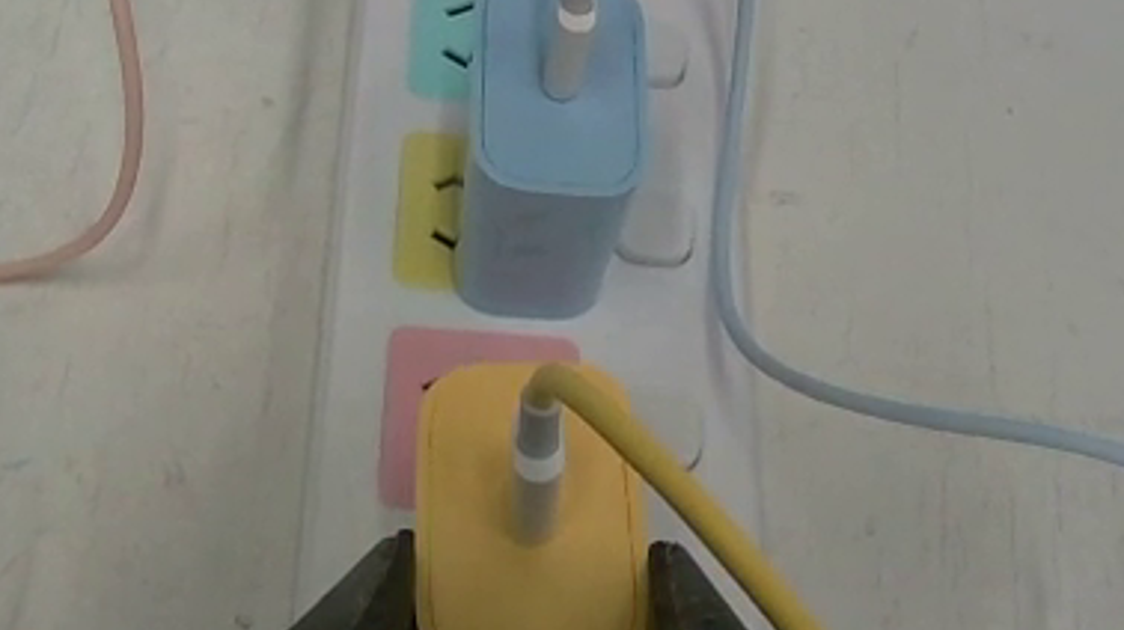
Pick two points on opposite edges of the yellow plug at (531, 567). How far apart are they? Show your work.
Physical size ≈ 2.5 cm
Opposite edges: (417, 567), (643, 567)
Size in the image = 643 - 417 = 226 px
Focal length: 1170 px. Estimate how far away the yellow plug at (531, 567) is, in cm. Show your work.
Depth = focal length * physical size / size in the image = 1170 * 2.5 / 226 = 12.9 cm
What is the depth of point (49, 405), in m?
0.220
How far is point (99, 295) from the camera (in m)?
0.230
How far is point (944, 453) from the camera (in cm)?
24.7
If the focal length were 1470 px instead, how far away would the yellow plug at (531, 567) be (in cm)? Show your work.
Depth = focal length * physical size / size in the image = 1470 * 2.5 / 226 = 16.3 cm
